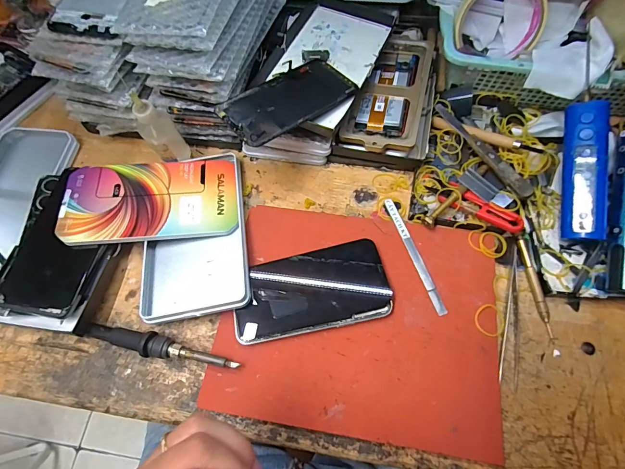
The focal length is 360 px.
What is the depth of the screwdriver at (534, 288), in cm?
34.5
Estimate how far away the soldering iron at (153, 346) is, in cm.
32.3
